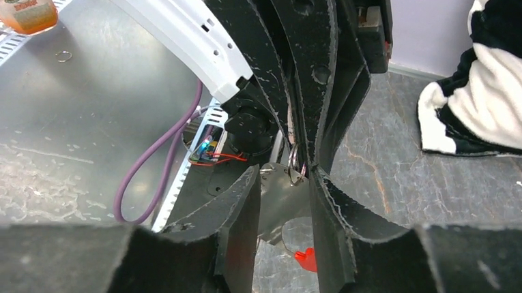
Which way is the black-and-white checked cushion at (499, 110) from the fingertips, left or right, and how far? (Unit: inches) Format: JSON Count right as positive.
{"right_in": 12.3}

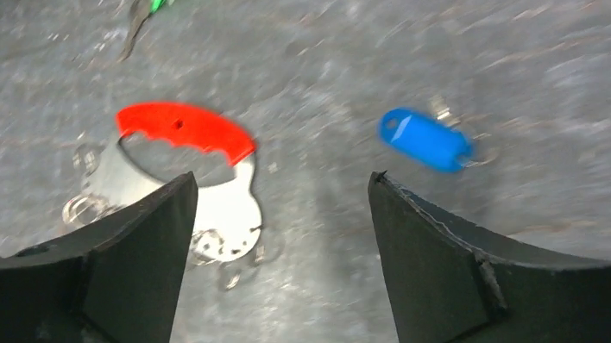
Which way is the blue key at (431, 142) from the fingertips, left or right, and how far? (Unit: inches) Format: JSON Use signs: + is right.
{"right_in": 3.0}

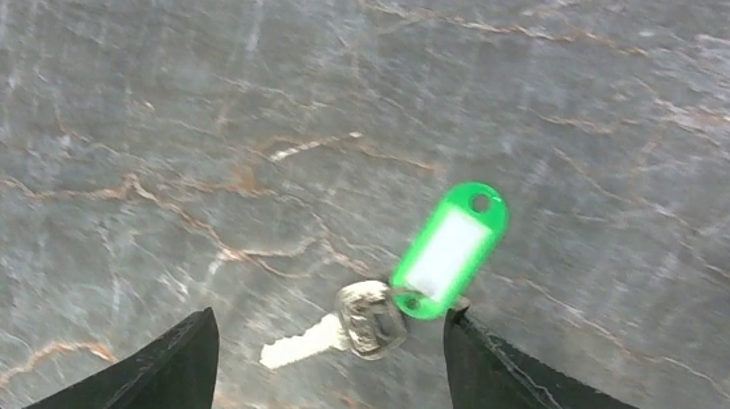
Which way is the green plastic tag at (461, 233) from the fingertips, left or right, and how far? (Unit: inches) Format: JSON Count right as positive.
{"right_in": 1.6}

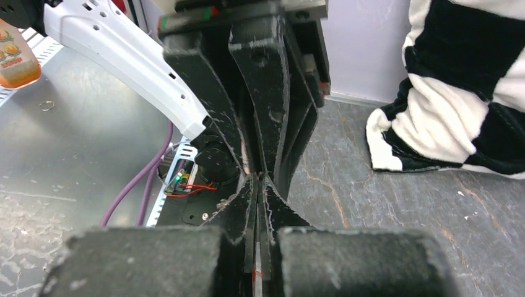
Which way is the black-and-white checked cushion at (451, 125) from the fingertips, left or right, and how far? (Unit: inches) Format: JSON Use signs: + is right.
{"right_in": 12.1}

